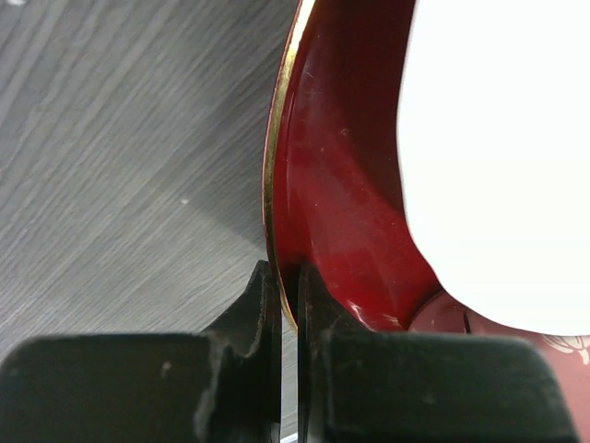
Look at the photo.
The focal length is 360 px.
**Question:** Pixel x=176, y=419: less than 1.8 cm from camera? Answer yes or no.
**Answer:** No

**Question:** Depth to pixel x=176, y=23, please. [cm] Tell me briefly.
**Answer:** 9.8 cm from the camera.

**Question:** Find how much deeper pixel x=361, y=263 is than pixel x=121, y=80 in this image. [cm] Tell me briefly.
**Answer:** Close to 4.0 cm.

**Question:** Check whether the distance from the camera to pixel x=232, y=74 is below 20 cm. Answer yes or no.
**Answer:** Yes

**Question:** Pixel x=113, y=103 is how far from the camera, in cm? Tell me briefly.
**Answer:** Roughly 11.0 cm.

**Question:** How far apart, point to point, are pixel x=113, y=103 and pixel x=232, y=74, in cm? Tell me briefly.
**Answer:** roughly 3.8 cm

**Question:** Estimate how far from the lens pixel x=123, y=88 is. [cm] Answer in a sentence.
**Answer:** I'd estimate 10.7 cm.

